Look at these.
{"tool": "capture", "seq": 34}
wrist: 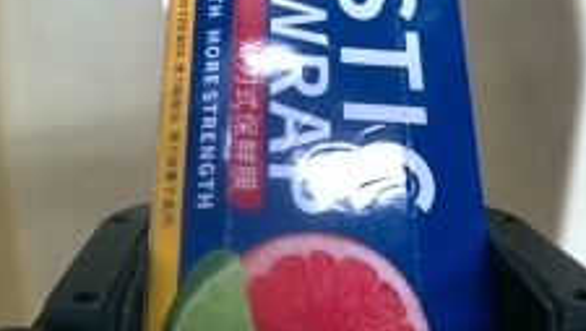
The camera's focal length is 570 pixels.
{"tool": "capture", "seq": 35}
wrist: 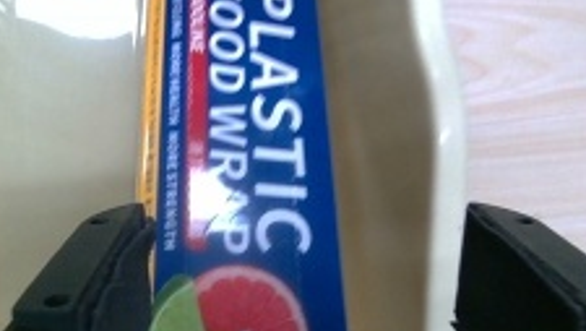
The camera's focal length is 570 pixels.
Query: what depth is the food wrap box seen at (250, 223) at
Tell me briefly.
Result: Roughly 14.4 cm.
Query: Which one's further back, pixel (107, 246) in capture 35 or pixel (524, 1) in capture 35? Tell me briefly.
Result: The farther one is pixel (524, 1) in capture 35.
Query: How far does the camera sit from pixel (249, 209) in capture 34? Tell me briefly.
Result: That's 8.5 cm.
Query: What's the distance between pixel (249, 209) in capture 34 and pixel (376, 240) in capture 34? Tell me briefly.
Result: My estimate is 2.0 cm.
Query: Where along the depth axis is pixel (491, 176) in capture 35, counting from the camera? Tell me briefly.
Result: I'd estimate 33.5 cm.
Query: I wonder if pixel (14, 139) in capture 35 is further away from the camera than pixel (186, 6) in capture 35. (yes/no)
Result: yes
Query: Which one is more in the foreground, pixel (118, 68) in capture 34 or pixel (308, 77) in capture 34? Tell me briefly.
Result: The nearer one is pixel (308, 77) in capture 34.
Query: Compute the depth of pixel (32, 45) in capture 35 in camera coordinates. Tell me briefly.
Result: 25.5 cm, roughly.
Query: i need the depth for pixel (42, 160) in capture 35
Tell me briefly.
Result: It's about 26.0 cm away.
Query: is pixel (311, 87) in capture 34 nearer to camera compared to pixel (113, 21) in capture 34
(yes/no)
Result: yes
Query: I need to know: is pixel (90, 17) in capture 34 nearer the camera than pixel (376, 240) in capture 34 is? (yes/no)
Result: no
